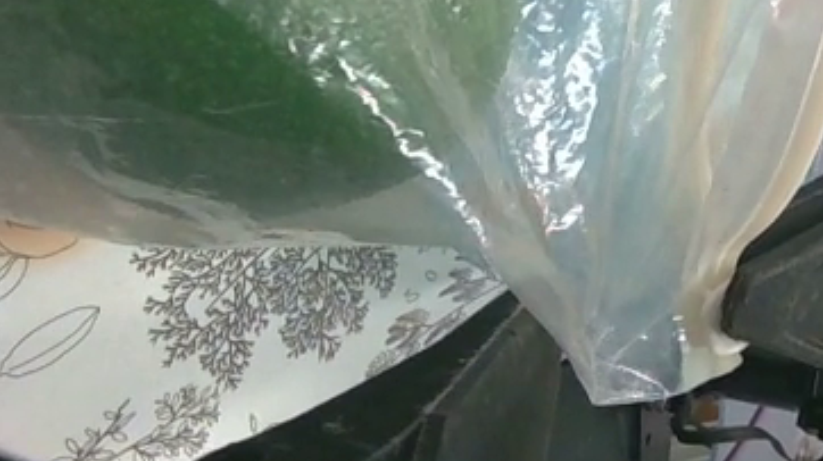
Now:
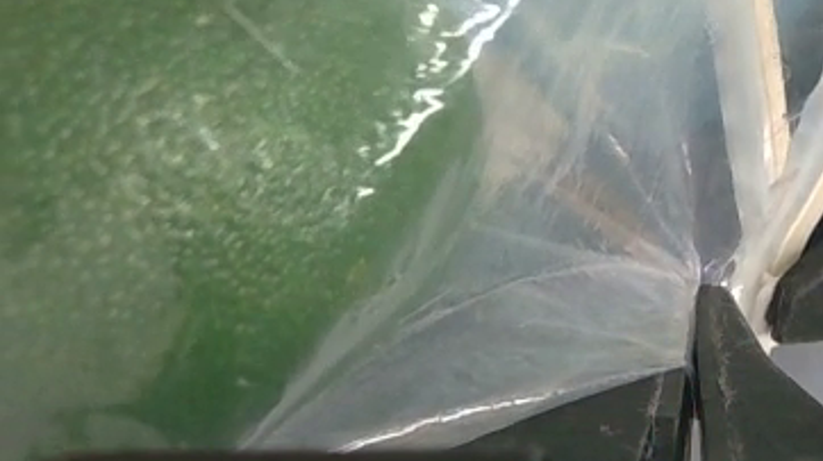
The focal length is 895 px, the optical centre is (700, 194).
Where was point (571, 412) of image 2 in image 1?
on the gripper
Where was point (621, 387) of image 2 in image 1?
on the gripper
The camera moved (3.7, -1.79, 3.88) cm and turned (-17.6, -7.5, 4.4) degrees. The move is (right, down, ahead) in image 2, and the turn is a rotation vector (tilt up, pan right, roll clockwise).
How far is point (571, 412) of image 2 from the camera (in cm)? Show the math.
Same point in image 1: it moves with the camera, so can't triangulate
Depth by eye ≈ 9.0 cm
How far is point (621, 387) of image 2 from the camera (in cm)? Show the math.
Same point in image 1: it moves with the camera, so can't triangulate
Depth by eye ≈ 9.7 cm
